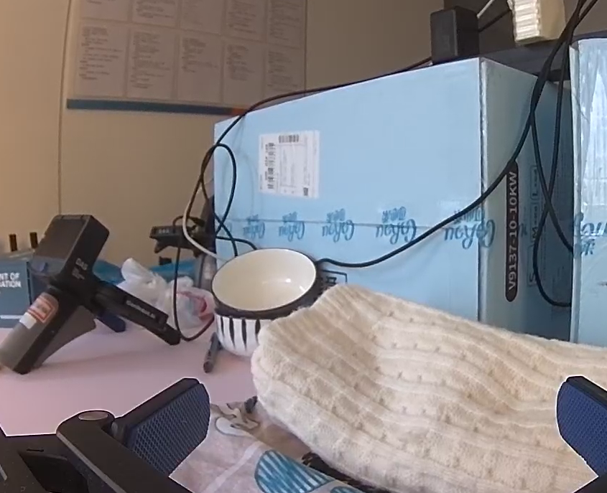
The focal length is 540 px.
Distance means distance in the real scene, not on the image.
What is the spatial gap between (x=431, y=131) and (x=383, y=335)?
0.633ft

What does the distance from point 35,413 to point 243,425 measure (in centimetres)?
19.9

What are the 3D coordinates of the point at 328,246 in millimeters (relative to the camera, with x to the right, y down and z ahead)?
(27, 0, 571)

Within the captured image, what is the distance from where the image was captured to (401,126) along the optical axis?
1.536 feet

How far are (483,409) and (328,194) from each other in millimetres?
345

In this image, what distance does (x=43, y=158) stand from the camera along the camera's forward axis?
1.848 meters

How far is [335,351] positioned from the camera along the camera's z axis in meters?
0.326

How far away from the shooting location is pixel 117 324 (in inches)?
25.87

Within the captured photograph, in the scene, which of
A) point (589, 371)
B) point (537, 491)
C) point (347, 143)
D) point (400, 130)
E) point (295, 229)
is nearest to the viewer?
point (537, 491)

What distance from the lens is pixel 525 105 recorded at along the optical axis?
1.354 feet

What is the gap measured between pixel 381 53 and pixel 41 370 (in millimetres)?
2785

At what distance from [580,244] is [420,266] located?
6.12 inches

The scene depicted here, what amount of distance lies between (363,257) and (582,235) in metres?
0.235

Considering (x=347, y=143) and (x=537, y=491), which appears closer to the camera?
(x=537, y=491)

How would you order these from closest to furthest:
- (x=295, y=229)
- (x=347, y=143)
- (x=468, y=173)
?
1. (x=468, y=173)
2. (x=347, y=143)
3. (x=295, y=229)

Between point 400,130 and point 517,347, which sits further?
point 400,130

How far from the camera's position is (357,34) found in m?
2.784

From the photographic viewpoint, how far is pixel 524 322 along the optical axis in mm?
437

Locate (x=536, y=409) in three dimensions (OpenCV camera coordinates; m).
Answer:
(0.118, 0.085, 0.248)

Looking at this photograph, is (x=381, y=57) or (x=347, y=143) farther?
(x=381, y=57)

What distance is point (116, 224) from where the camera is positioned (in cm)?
205.9

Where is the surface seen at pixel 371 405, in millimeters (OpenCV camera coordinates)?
(37, 91, 295)

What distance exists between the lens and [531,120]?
39.4 cm
